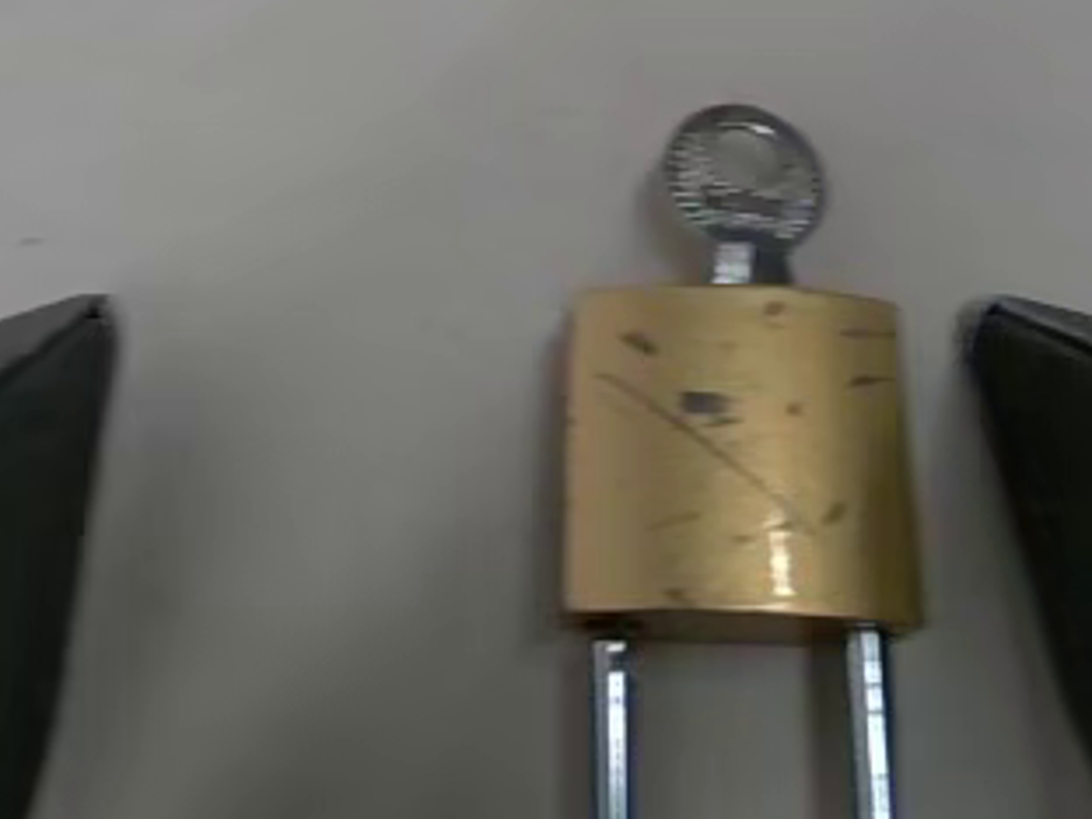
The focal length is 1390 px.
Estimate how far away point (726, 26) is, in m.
0.113
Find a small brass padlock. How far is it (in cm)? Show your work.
Position in the image: (743, 509)
Edges: (565, 565), (915, 565)
Apparent size = 915 - 565 = 350 px
Real size ≈ 2.3 cm
Depth = focal length × real size / apparent size = 1390 × 2.3 / 350 = 9.1 cm
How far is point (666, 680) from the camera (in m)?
0.096
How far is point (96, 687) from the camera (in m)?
0.095
